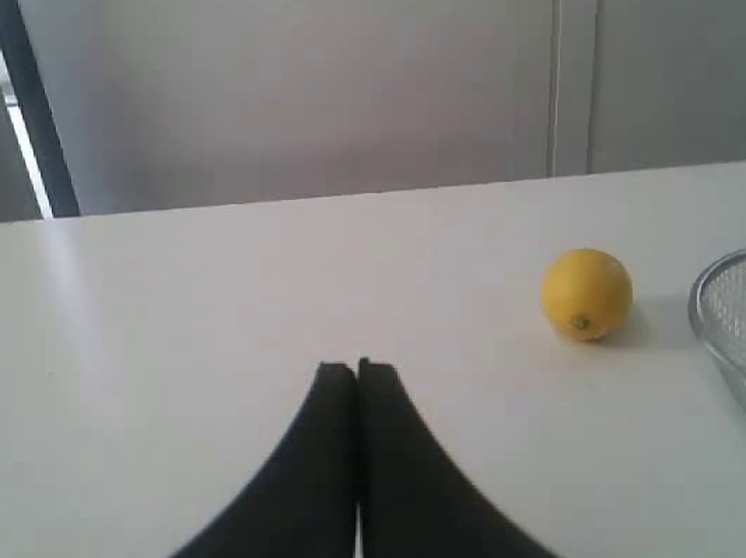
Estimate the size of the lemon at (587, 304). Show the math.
True size ≈ 6.0 cm
Endpoints: (587, 249), (587, 340)
Size in pixels = 340 − 249 = 91 px
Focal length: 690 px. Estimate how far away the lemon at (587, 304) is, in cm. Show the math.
Distance from the camera = focal length × true size / size in pixels = 690 × 6.0 / 91 = 45.5 cm
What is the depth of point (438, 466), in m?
0.084
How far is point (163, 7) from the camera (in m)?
0.972
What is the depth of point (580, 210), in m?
0.661
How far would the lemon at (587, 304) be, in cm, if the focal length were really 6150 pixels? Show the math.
Distance from the camera = focal length × true size / size in pixels = 6150 × 6.0 / 91 = 405.5 cm
